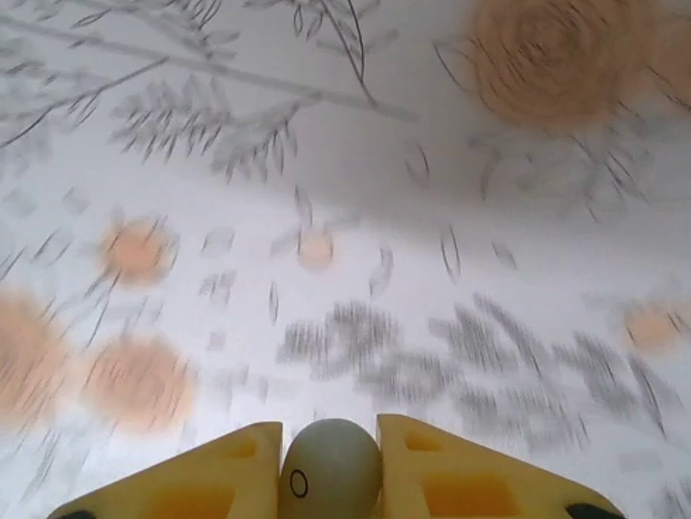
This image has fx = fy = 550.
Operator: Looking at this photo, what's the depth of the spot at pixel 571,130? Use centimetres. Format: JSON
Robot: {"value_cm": 13.7}
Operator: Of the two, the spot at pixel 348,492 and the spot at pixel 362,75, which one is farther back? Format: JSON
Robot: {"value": "spot at pixel 362,75"}
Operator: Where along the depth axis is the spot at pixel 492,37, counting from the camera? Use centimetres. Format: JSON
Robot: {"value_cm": 13.2}
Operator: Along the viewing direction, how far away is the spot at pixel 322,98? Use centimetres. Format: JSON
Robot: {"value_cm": 13.6}
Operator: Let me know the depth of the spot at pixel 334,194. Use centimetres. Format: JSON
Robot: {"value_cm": 14.1}
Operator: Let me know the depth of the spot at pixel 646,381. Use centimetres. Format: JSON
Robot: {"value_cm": 15.1}
